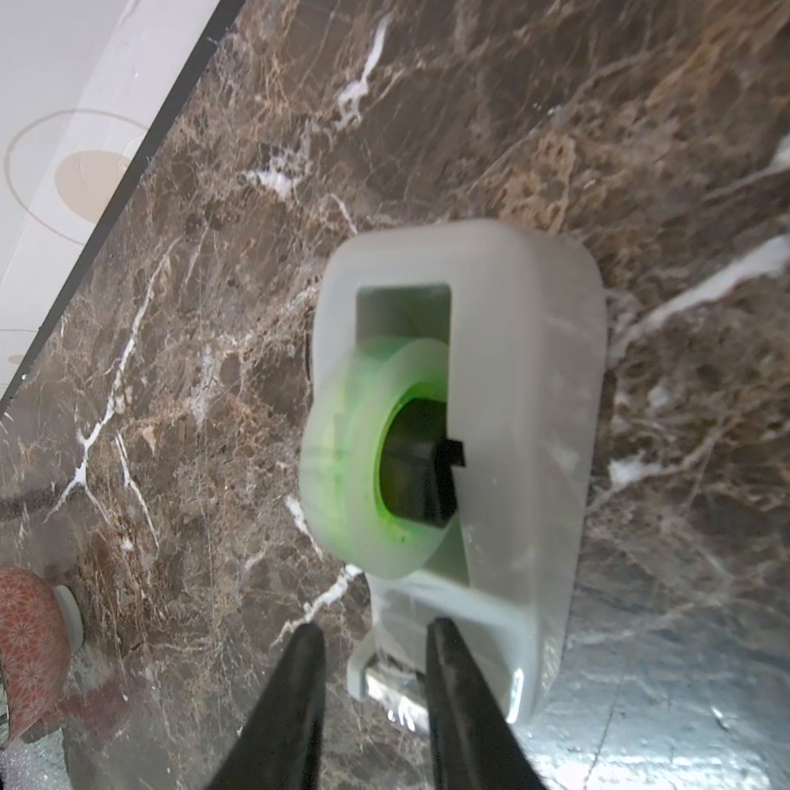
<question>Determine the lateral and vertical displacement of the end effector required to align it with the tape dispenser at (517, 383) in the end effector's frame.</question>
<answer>Shift 2.4 centimetres right and 5.5 centimetres up.</answer>
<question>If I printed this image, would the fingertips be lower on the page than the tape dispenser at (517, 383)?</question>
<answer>Yes.</answer>
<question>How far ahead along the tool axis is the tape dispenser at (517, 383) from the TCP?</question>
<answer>0.7 centimetres or so.</answer>
